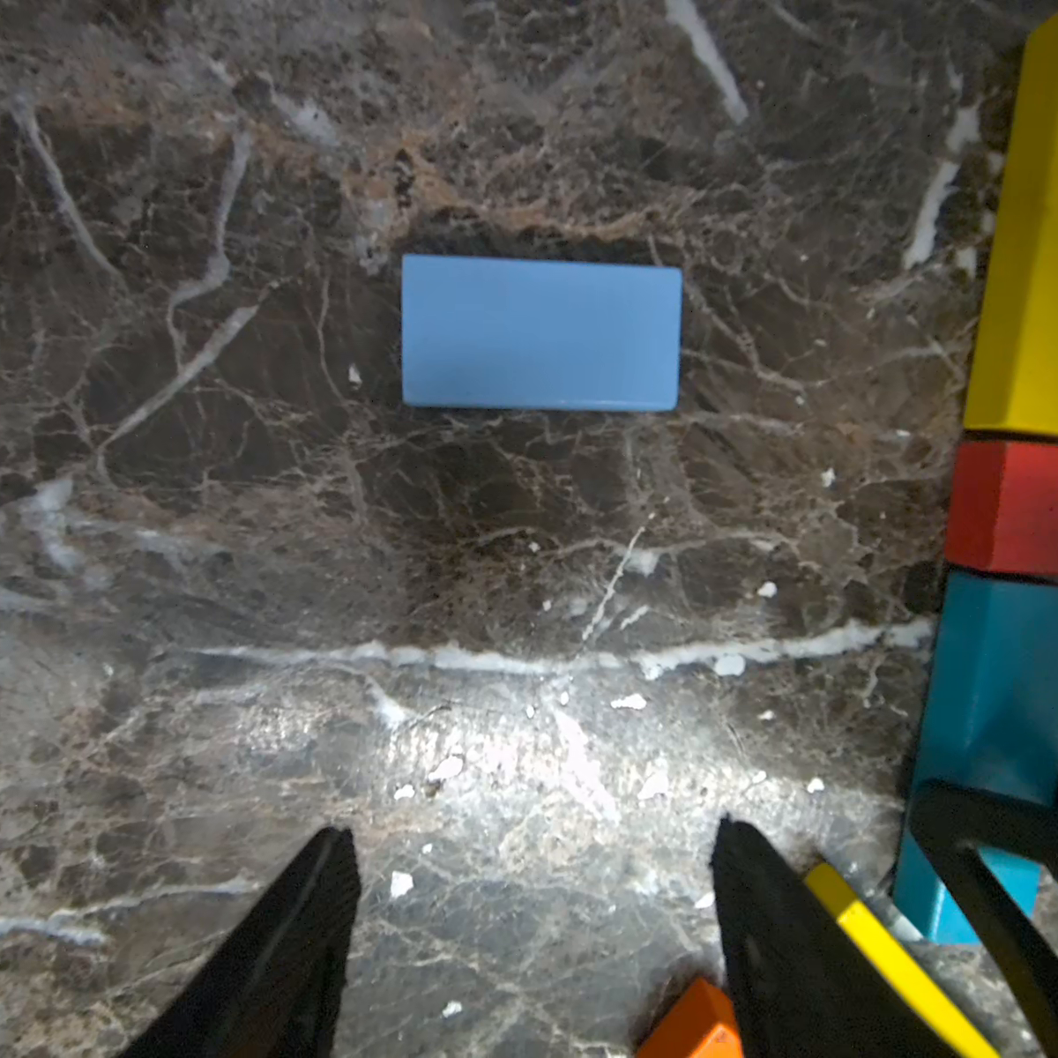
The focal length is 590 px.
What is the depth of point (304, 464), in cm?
13.9
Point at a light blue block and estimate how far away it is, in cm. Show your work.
Pixel: (542, 332)
Endpoints: (401, 330), (680, 339)
Size in pixels = √((680 - 401)² + (339 - 330)²) = 279 px
True size ≈ 6.0 cm
Distance from the camera = focal length × true size / size in pixels = 590 × 6.0 / 279 = 12.7 cm
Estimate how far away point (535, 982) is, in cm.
15.8
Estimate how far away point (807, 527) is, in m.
0.153
